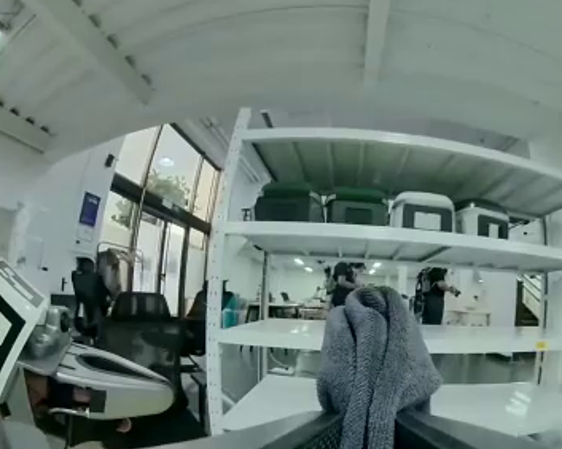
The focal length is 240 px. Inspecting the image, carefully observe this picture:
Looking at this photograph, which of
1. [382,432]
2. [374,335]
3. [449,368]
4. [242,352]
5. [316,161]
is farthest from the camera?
[242,352]

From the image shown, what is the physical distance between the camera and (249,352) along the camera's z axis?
11.835 ft

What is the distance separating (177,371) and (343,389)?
5.426 ft

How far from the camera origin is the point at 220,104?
6.872ft

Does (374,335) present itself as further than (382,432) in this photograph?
Yes

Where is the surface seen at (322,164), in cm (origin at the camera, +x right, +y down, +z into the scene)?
(20.3, -31.5, 128.6)

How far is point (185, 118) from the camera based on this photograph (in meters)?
2.216

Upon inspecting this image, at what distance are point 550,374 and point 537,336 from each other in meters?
0.713

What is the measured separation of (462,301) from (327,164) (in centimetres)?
387.4

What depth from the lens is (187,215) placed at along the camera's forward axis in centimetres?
634.9

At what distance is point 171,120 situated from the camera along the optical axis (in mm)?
2282

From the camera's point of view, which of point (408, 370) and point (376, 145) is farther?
point (376, 145)

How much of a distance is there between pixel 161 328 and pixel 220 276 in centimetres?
79.6

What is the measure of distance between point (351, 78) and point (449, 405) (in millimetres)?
2254

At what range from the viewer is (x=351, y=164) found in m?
1.227

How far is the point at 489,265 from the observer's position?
106.6 centimetres

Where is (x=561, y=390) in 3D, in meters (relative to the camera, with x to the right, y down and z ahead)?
(1.717, 0.964, 0.578)

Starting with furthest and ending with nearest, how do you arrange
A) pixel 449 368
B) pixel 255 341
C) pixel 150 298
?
pixel 449 368 → pixel 150 298 → pixel 255 341

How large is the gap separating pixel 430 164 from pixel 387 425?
1.234 metres

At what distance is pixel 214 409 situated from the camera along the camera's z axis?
2.661 ft

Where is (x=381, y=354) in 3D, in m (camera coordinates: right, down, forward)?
(0.043, 0.057, 0.090)

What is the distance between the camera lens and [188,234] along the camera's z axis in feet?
21.131

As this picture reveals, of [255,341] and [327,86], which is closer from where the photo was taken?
[255,341]
